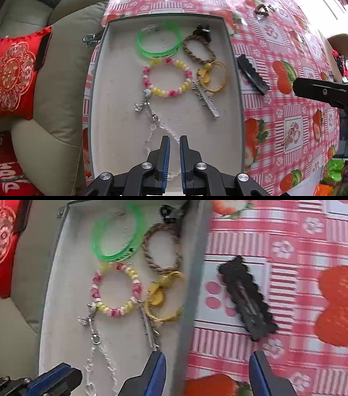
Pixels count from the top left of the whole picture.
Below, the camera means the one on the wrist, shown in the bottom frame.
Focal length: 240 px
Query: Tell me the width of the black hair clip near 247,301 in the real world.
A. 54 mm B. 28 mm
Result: B
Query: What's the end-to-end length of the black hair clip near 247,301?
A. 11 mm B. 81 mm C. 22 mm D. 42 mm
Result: B
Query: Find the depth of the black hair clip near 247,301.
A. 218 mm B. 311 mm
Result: A
